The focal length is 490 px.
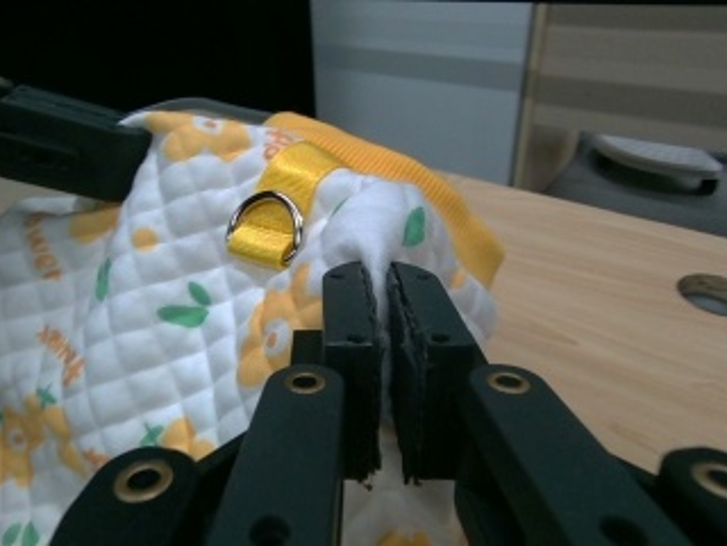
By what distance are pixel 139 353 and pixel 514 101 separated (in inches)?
56.05

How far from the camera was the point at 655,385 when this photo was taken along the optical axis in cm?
28.9

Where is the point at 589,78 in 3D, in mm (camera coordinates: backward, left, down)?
(-1246, -554, -478)

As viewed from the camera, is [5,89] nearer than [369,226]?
No

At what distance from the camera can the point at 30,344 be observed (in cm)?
15.9

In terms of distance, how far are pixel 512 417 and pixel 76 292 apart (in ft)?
0.497

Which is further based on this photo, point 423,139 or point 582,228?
point 423,139

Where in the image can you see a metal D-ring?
(269, 214)

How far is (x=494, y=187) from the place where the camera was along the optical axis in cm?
50.1

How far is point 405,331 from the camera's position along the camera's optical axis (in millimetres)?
88

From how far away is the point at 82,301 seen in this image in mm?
158

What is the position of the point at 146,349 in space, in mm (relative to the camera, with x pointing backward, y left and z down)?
(-138, 62, 22)

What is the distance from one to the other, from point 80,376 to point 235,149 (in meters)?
0.084

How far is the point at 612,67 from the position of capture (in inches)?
47.39

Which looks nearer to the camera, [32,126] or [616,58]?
[32,126]

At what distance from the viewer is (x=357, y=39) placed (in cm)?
159.3

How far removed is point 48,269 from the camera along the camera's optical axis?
0.536ft
